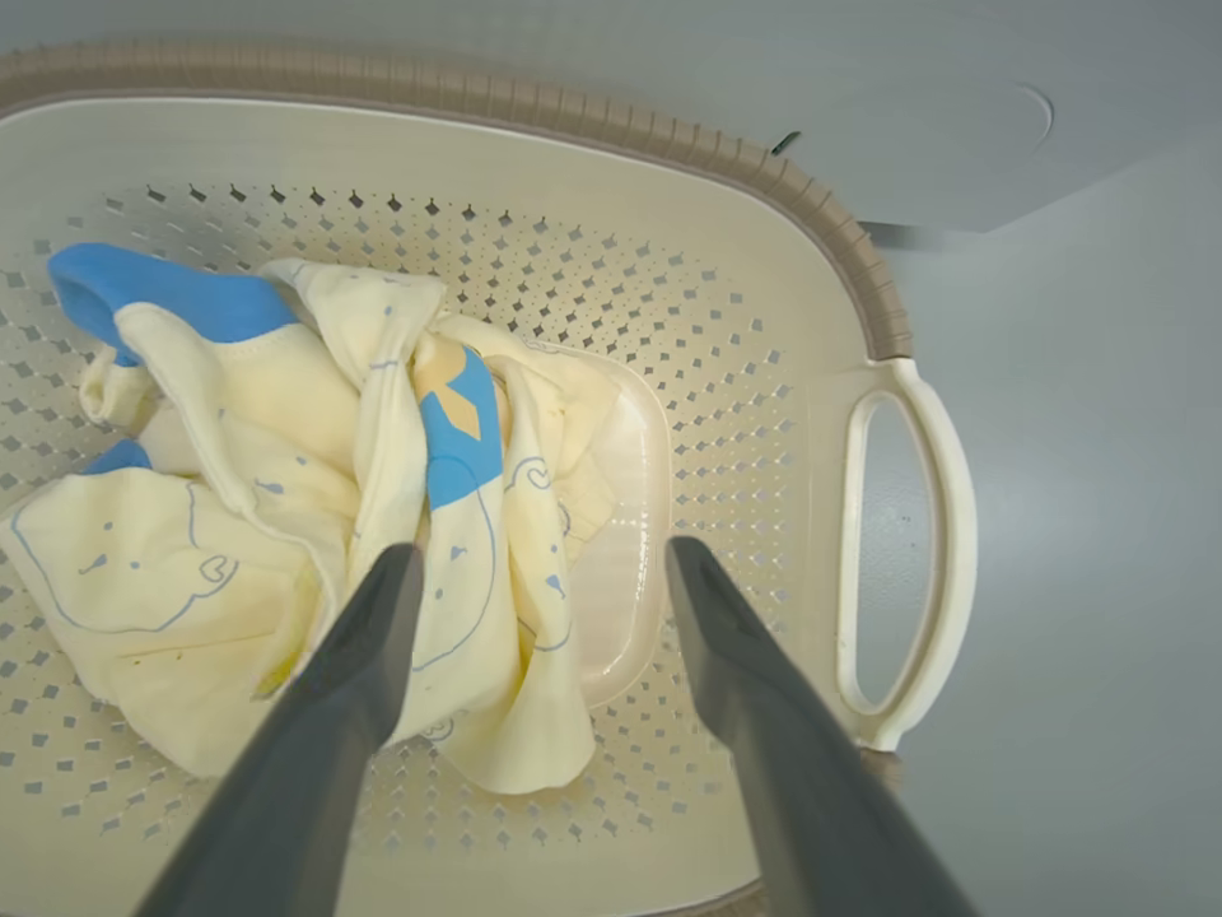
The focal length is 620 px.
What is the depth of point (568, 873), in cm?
18.1
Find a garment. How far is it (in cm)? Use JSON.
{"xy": [357, 437], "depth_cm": 18.6}
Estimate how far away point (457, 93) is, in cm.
15.3
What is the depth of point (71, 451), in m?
0.204
